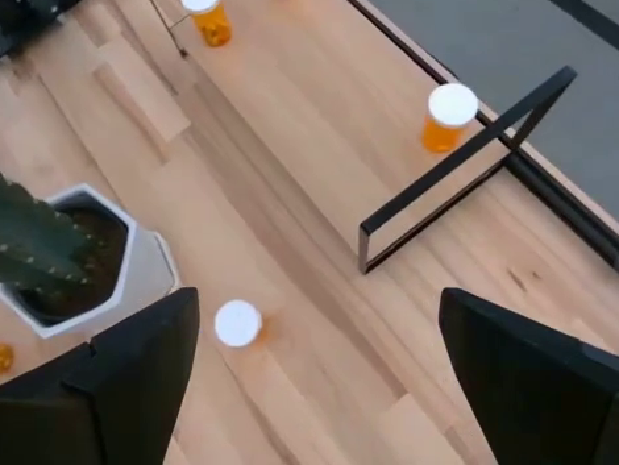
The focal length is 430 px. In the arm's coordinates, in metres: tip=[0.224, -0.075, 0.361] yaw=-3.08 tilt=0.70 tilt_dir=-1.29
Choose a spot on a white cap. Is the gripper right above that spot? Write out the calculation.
White cap: pixel (452, 102)
Where the gripper would land: (356, 358)
Gap right in the picture ~ 0.105 m
Gap up in the picture ~ 0.225 m
Picture right, in the arm's axes = (cos(yaw), sin(yaw)) = (cos(-3.08), sin(-3.08)) = (-0.998, -0.062)
Picture up, in the arm's axes = (-sin(yaw), cos(yaw)) = (0.062, -0.998)
Move = gap right * picture right + gap up * picture up = 0.105 * (-0.998, -0.062) + 0.225 * (0.062, -0.998) = (-0.091, -0.231) m
New position = tip + move = (0.224, -0.075) + (-0.091, -0.231) = (0.133, -0.306) m
Length of the move = sqrt((-0.091)**2 + (-0.231)**2) = 0.248 m
Lined up (within 0.02 m)? 0.248 >= 0.02, so no
